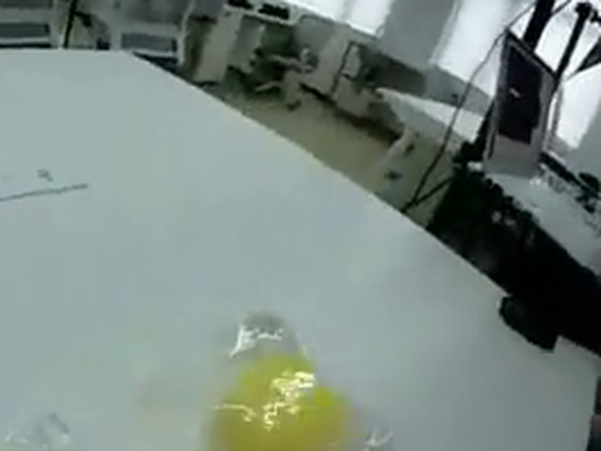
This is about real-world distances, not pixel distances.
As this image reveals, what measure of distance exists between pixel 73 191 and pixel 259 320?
0.24 metres

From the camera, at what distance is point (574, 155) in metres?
3.90

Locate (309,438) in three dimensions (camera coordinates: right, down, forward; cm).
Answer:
(0.8, 12.4, 26.3)

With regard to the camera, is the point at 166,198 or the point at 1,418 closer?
the point at 1,418

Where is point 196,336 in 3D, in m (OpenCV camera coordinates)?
(-0.079, 0.085, 0.353)

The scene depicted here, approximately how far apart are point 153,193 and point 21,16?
223.3cm

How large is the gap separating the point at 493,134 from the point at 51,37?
2.35 meters

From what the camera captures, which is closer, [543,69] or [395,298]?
[395,298]

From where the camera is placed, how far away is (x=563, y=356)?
1.910 feet

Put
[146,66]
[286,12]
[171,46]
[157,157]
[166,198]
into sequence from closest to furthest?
1. [166,198]
2. [157,157]
3. [146,66]
4. [171,46]
5. [286,12]

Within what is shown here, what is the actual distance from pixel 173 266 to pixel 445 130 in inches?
73.76

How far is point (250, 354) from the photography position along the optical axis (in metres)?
0.36

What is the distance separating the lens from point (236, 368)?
0.34m

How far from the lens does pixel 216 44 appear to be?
396.6 cm

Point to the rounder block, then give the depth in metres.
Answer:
(275, 415), 0.265 metres

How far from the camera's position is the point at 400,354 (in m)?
0.44

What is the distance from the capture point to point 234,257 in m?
0.47

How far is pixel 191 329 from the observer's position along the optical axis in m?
0.36
